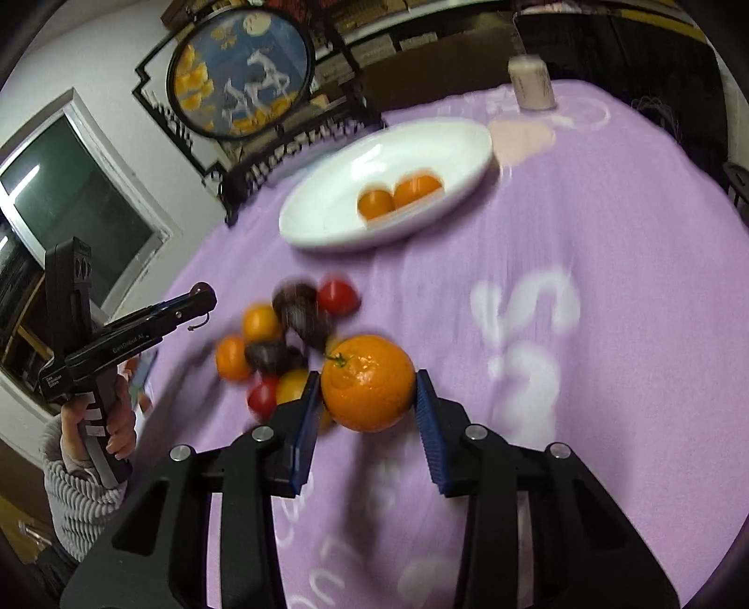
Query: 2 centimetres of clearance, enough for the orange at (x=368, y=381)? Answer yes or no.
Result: no
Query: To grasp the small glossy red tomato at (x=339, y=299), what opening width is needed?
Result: Probably around 3.0 centimetres.
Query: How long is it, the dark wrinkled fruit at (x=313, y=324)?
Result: About 3.5 centimetres, I think.
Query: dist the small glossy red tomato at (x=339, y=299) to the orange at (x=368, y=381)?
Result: 11.0 centimetres or so.
